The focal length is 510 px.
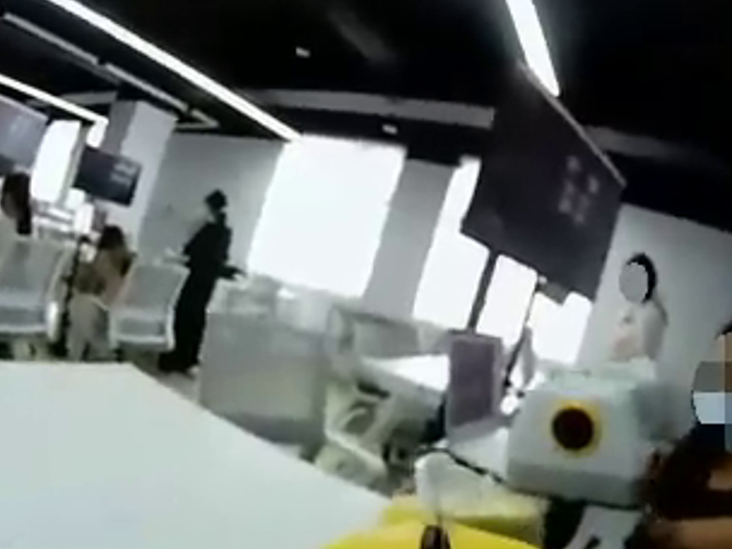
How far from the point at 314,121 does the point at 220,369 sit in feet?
14.855

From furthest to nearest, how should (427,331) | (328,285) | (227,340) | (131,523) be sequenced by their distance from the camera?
(328,285)
(427,331)
(227,340)
(131,523)

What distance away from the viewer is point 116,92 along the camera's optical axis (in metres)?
5.898

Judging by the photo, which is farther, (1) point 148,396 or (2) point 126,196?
(2) point 126,196

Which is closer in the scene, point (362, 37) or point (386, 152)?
point (362, 37)

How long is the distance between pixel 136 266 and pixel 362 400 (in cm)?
150.0

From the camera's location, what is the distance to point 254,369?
1.637 m

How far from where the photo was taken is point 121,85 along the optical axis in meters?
5.856

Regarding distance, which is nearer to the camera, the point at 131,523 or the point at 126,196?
the point at 131,523

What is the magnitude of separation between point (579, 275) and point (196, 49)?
425.4cm

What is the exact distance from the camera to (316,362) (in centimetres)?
176.7

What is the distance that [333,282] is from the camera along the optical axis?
5420mm

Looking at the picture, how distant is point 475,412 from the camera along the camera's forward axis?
1.083m

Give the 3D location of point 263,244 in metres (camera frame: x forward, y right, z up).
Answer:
(5.835, -1.190, 0.346)

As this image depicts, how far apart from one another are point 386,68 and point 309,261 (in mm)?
2355

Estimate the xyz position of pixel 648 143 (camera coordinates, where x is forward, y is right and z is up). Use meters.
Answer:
(3.462, 2.184, 1.055)

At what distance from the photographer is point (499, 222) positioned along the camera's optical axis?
0.904 m

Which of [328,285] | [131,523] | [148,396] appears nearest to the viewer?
[131,523]

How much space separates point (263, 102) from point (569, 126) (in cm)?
440.1

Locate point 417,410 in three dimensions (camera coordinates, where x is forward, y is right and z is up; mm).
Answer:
(2306, 233, -633)

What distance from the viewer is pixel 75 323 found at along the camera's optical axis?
10.133ft

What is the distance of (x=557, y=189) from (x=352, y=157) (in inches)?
187.97

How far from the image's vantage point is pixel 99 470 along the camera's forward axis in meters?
0.679
